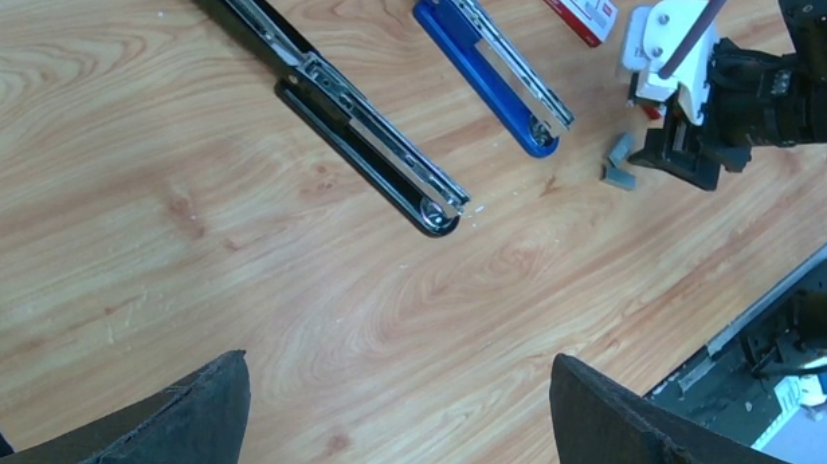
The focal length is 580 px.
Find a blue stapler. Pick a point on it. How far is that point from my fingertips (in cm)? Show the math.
Where the fingertips would meet: pixel (398, 366), depth ≈ 14.9 cm
Blue stapler: pixel (458, 24), depth ≈ 40.9 cm
Forward = object depth − fingertip depth = 40.9 − 14.9 = 26.0 cm
Right of the fingertips ≈ 4.0 cm
Down from the fingertips ≈ -21.1 cm
Distance = √(forward² + right² + down²) = √(26.0² + 4.0² + (-21.1)²) = 33.7 cm
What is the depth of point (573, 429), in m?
0.129
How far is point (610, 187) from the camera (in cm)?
50.3
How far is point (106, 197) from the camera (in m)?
0.318
